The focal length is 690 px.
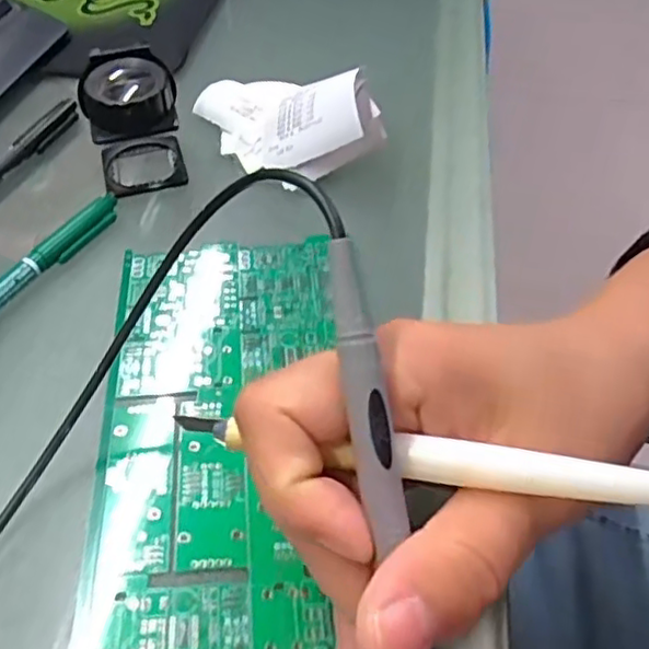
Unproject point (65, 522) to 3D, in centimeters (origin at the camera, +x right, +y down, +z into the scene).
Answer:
(-8.4, 6.3, 22.7)

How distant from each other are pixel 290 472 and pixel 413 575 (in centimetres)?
3.3

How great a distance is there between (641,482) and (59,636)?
160 mm

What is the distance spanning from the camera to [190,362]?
10.46 inches

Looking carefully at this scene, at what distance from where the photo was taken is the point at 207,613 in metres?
0.211

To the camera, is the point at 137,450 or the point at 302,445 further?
the point at 137,450

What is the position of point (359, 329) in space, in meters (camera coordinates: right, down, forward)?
(0.008, 0.001, 0.163)

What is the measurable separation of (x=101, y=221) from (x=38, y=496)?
12.9 cm

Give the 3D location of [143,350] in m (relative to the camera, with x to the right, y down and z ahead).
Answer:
(-0.071, 0.010, 0.270)

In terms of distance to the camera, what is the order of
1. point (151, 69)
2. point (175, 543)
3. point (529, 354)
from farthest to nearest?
point (151, 69) > point (175, 543) > point (529, 354)

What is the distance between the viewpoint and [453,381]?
0.577 ft

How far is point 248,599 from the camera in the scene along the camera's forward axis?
213 millimetres

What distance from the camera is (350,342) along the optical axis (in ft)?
0.536

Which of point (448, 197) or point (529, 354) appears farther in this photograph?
point (448, 197)

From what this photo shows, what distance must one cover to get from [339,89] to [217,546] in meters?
0.210

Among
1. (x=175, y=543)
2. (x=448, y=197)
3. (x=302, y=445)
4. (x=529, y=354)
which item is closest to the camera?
(x=302, y=445)

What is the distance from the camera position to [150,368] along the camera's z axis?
265 mm

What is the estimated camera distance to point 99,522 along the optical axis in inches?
8.89

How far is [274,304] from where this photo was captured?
0.941 ft

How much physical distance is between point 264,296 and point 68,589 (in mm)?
129

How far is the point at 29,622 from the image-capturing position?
208mm

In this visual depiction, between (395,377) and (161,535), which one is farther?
(161,535)

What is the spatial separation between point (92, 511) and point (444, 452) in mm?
121
